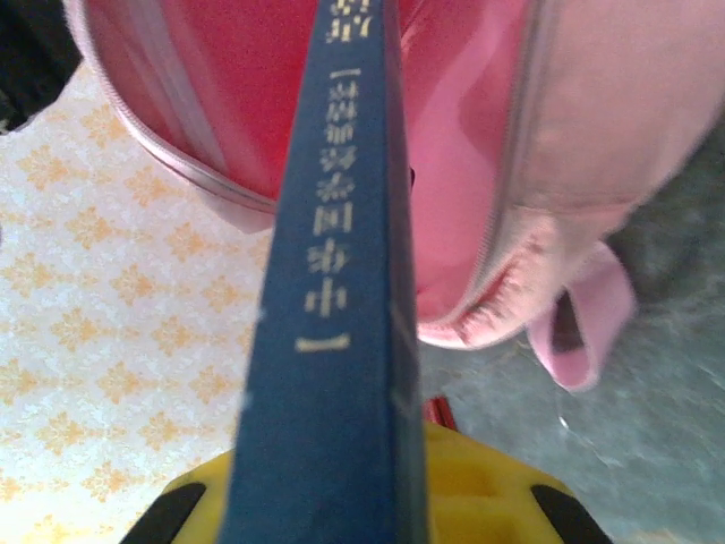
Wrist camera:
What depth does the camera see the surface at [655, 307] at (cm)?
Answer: Approximately 18.9 centimetres
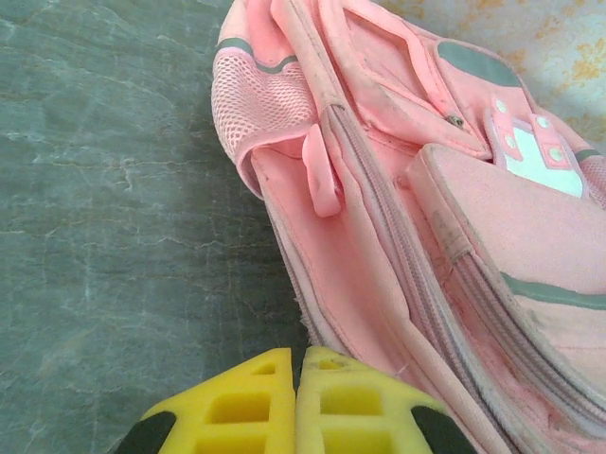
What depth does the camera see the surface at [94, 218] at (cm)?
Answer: Approximately 20.0 centimetres
